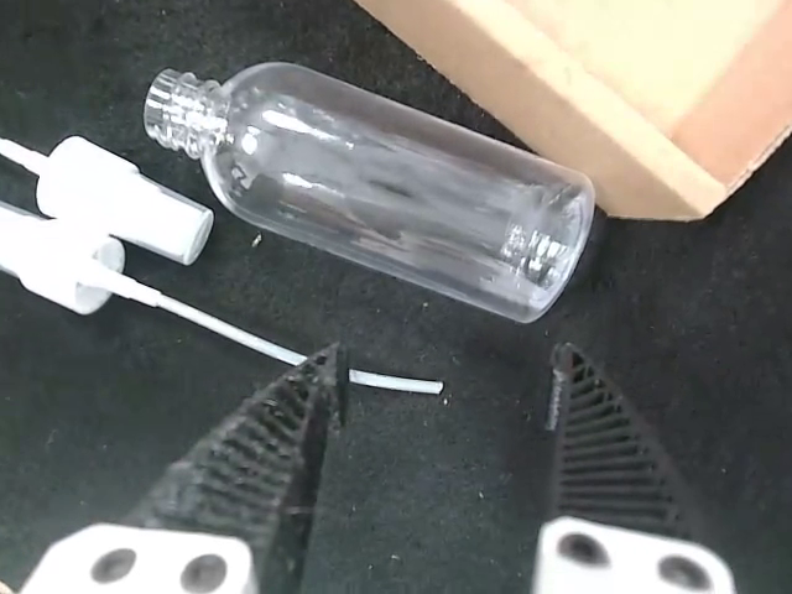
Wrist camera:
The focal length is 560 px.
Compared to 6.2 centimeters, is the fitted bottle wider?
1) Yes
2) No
2
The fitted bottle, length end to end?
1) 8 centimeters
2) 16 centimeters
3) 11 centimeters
3
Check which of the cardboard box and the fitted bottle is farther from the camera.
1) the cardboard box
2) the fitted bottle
1
